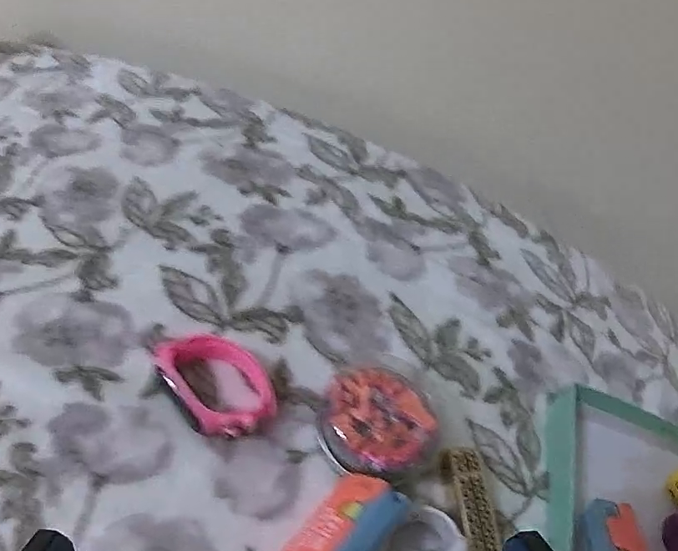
I'm trying to figure out how much farther back the surface at (394, 9) is than the surface at (262, 379). Any idea? Answer in millimetres. -> About 148 millimeters
Report the depth difference of the surface at (609, 508) with respect to the surface at (113, 519). Answer in millimetres. -> About 52 millimeters
What is the distance between the camera and the surface at (354, 348)? Answer in millimetres. -> About 311 millimeters
